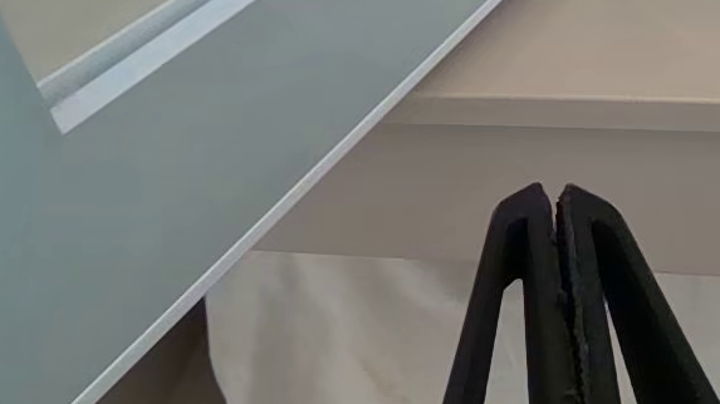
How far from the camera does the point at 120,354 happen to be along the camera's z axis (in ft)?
0.64

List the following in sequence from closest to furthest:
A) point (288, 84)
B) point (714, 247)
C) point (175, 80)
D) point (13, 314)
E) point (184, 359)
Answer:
point (13, 314) < point (175, 80) < point (288, 84) < point (714, 247) < point (184, 359)

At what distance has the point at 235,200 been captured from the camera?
217 millimetres

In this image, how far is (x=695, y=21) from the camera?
0.33 metres

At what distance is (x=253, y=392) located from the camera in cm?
65.0

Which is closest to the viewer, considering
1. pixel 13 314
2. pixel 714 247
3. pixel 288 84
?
pixel 13 314

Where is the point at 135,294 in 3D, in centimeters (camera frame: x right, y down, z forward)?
(-5.1, 2.2, 19.6)

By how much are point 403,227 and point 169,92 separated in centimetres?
19.9

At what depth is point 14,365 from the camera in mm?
174

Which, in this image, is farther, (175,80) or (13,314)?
(175,80)

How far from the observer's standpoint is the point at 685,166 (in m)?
0.31

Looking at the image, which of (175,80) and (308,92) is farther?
(308,92)

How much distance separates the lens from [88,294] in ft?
0.61

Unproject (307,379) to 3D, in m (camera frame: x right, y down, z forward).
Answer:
(-0.040, 0.139, 0.638)

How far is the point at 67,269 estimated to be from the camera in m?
0.18

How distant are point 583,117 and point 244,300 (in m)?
0.36

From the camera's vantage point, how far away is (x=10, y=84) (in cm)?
16.4

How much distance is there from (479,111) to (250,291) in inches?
12.65

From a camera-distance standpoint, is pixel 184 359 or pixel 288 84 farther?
pixel 184 359

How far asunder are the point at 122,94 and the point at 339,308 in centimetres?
41.9

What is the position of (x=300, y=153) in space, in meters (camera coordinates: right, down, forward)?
(-0.016, -0.013, 0.236)

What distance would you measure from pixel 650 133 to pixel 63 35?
10.51 inches

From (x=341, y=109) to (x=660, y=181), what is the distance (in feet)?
0.49
